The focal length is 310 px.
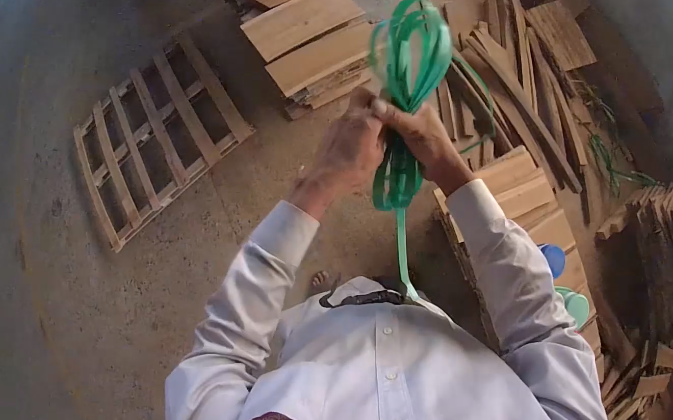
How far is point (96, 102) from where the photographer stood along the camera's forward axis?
1646 millimetres

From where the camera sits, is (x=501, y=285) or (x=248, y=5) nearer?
(x=501, y=285)

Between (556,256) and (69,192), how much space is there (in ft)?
9.36

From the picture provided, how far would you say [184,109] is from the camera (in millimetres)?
1560

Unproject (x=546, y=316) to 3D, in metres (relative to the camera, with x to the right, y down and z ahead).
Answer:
(0.256, 0.120, 0.300)

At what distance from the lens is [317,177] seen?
35.9 cm

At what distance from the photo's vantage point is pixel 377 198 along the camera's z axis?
425 mm

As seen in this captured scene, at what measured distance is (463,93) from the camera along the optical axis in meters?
1.56

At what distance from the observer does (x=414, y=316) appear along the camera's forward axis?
1.351ft

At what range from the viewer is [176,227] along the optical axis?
1572 millimetres

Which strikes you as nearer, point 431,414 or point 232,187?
point 431,414

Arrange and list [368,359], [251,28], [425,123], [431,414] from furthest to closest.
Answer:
[251,28] > [425,123] > [368,359] > [431,414]

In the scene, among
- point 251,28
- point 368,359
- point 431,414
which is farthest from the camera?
point 251,28

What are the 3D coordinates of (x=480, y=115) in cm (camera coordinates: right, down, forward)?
(74.0, -52.4, 147.2)

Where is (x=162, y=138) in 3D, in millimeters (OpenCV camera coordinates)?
(-968, -438, 1535)

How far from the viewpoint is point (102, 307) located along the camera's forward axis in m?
1.53

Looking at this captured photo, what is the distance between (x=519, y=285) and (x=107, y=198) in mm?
2045

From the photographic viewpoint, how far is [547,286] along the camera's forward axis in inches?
12.50

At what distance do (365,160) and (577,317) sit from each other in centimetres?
106.6

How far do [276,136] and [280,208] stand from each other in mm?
1365

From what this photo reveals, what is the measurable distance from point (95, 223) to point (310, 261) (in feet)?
4.64

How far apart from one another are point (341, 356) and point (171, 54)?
205.6cm

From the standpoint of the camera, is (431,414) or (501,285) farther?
(501,285)
